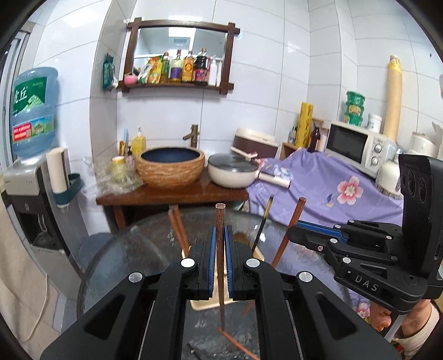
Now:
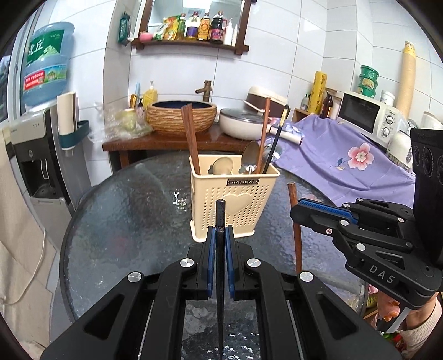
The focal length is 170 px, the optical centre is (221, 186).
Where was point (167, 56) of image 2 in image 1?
[153, 100]
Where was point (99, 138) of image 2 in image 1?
[92, 192]
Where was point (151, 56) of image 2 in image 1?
[138, 100]
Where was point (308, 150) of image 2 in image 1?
[297, 191]
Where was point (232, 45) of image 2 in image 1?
[217, 85]
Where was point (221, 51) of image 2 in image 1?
[207, 92]
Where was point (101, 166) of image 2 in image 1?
[96, 217]
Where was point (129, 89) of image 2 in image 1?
[117, 135]
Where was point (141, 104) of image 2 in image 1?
[130, 153]
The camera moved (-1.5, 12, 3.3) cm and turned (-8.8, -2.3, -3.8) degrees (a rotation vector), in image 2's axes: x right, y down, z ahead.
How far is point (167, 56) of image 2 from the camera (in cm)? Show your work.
Match in image 1: (153, 100)
Lens distortion: too large to triangulate
Depth ≈ 84.1 cm
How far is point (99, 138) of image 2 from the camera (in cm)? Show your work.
Match in image 1: (92, 192)
Lens distortion: too large to triangulate
Depth ≈ 64.1 cm
